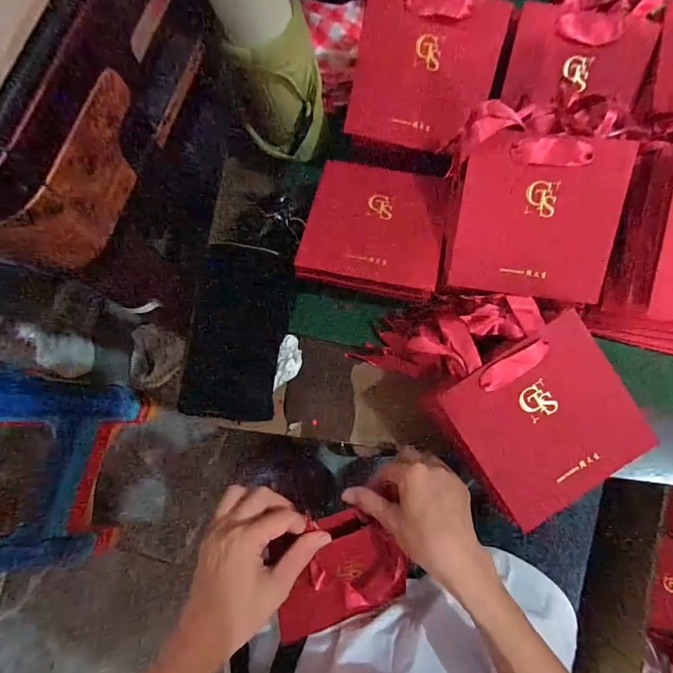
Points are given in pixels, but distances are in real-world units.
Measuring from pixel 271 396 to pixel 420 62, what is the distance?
0.38m

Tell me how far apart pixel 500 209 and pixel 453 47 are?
0.17m

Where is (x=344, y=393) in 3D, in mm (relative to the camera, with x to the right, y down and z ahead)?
(11, 67, 441)

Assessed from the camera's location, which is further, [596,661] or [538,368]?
[596,661]

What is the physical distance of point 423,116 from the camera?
0.43 meters

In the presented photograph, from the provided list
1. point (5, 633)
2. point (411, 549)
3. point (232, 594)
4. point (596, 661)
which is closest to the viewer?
point (232, 594)

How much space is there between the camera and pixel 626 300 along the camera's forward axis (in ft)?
1.13

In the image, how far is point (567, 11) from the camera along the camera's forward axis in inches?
16.06

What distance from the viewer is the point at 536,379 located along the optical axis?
1.068ft

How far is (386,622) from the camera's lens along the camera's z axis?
1.263 ft

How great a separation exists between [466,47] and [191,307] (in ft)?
1.34

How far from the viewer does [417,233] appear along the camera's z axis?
406mm

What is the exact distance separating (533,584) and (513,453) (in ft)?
0.74

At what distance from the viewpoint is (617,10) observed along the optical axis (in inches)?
16.09

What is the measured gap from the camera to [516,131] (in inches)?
13.71

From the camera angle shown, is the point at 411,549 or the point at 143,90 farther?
the point at 143,90

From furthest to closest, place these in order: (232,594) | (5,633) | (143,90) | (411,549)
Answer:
(5,633) → (143,90) → (411,549) → (232,594)

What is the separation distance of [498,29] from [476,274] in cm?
23.8

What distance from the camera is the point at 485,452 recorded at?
32.7 centimetres

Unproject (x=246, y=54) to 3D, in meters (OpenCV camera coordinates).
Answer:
(-0.078, -0.251, 0.385)

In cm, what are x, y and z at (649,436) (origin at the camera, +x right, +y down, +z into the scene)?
(26.8, 8.7, 31.3)

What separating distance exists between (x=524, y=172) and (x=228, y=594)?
1.388 feet

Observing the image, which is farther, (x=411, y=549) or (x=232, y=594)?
(x=411, y=549)
